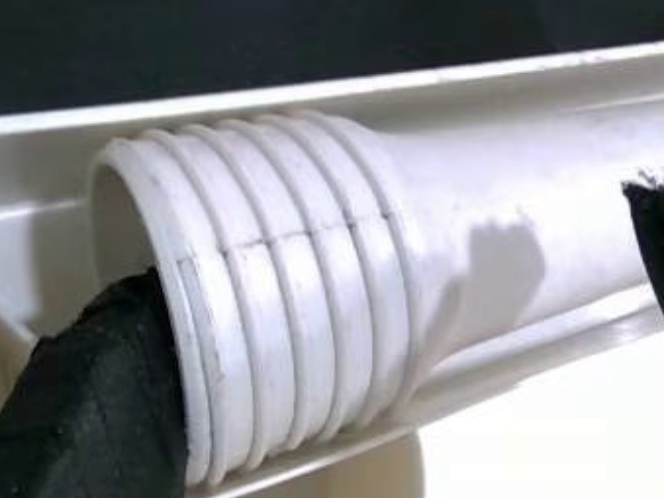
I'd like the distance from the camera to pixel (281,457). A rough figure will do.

About 4 inches.

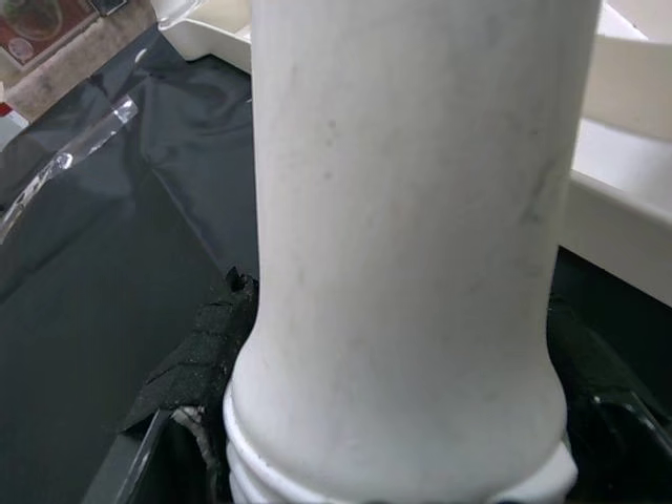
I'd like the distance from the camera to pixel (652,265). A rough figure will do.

About 4 inches.

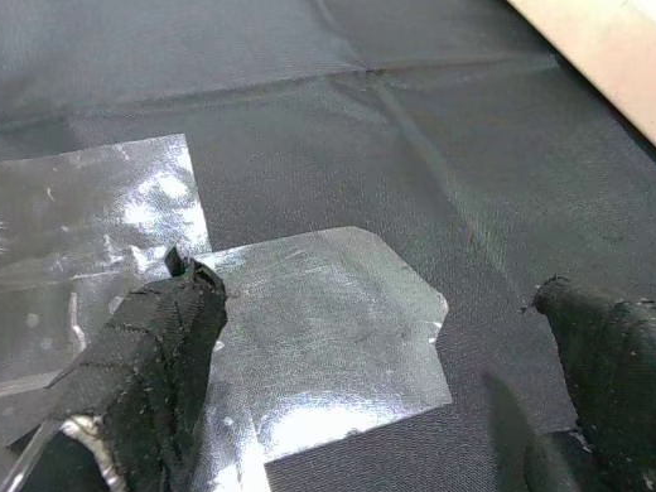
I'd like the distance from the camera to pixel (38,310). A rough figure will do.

About 6 inches.

